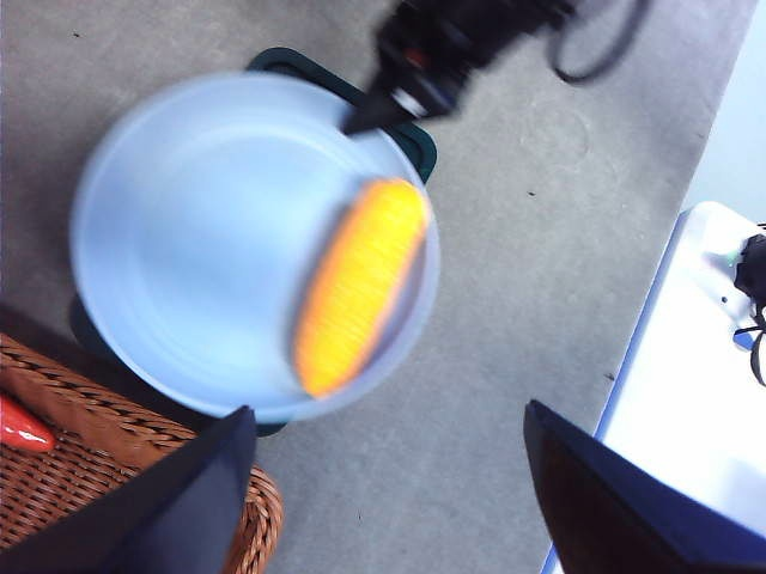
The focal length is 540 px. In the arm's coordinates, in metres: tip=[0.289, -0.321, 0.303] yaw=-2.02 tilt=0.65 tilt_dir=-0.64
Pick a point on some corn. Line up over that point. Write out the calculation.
Corn: at (359, 288)
Going straight down, the gripper lands at: (340, 435)
Gap right in the image ≈ 0.007 m
Gap up in the image ≈ 0.091 m
Image right, in the arm's axes = (cos(yaw), sin(yaw)) = (cos(-2.02), sin(-2.02)) = (-0.434, -0.901)
Image up, in the arm's axes = (-sin(yaw), cos(yaw)) = (0.901, -0.434)
Move = gap right · image right + gap up · image up = 0.007 · (-0.434, -0.901) + 0.091 · (0.901, -0.434) = (0.079, -0.046) m
Target = tip + move = (0.289, -0.321) + (0.079, -0.046) = (0.368, -0.367) m
Length of the move = √(0.079² + (-0.046)²) = 0.091 m
Lined up before the move (within 0.02 m)? 0.091 ≥ 0.02, so no
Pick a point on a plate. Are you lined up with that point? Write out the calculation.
Plate: at (205, 227)
Going straight down, the gripper lands at: (340, 435)
Gap right in the image ≈ -0.095 m
Gap up in the image ≈ 0.135 m
Image right, in the arm's axes = (cos(yaw), sin(yaw)) = (cos(-2.02), sin(-2.02)) = (-0.434, -0.901)
Image up, in the arm's axes = (-sin(yaw), cos(yaw)) = (0.901, -0.434)
Move = gap right · image right + gap up · image up = -0.095 · (-0.434, -0.901) + 0.135 · (0.901, -0.434) = (0.163, 0.027) m
Target = tip + move = (0.289, -0.321) + (0.163, 0.027) = (0.452, -0.294) m
Length of the move = √(0.163² + 0.027²) = 0.165 m
Lined up (within 0.02 m)? 0.165 ≥ 0.02, so no
